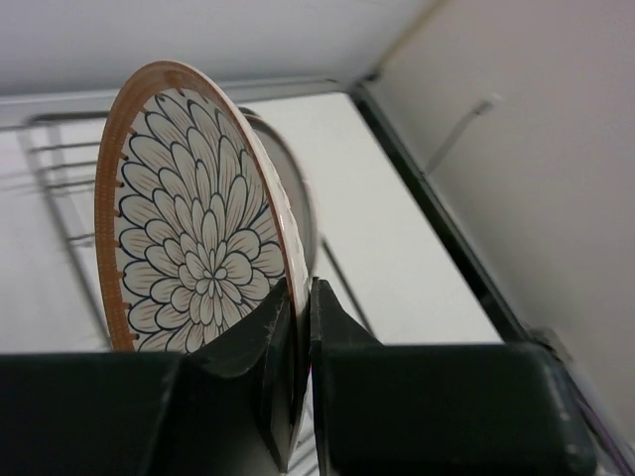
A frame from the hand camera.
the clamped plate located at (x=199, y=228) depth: 7.5 in
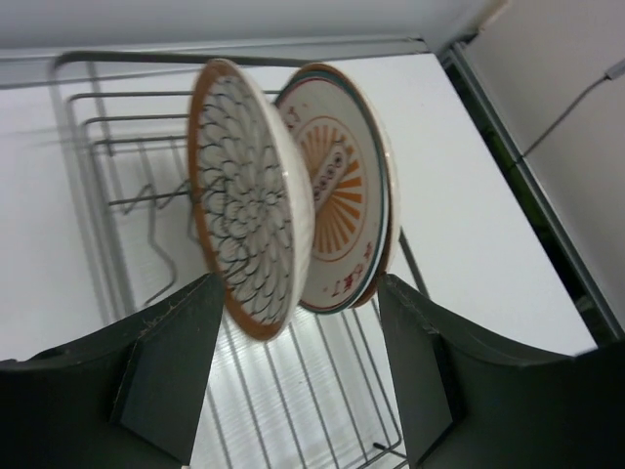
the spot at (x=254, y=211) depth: 11.9 in
